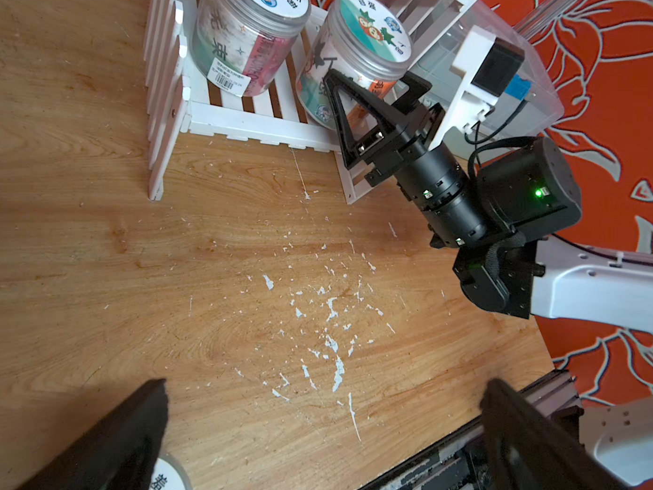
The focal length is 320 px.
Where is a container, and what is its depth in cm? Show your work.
Location: (255, 2)
Opposite edges: (198, 5), (300, 32)
Size in the image = √((300 − 198)² + (32 − 5)²) = 106 px
Real size ≈ 8.6 cm
Distance = focal length × real size ÷ size in the image = 320 × 8.6 ÷ 106 = 26.0 cm
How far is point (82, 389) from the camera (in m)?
0.26
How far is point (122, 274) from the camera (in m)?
0.31
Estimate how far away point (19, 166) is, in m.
0.30
